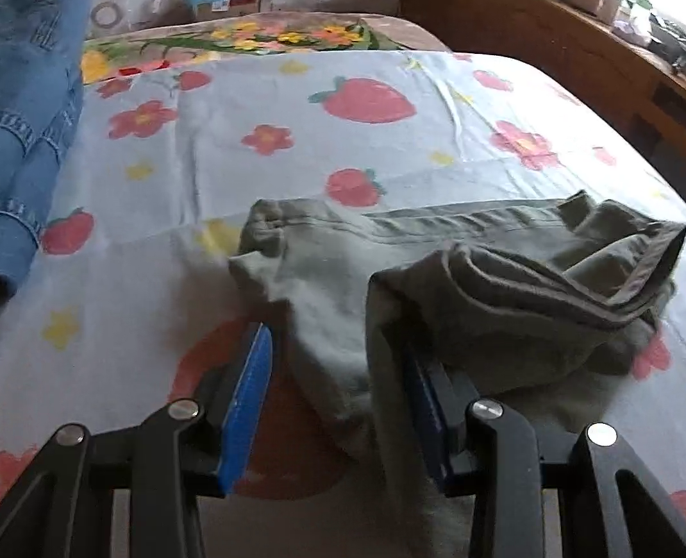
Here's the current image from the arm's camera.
camera depth of the strawberry-print sheet located at column 342, row 129 = 26 cm
camera depth of the spot at column 286, row 192 = 22 cm
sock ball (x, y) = Not in view
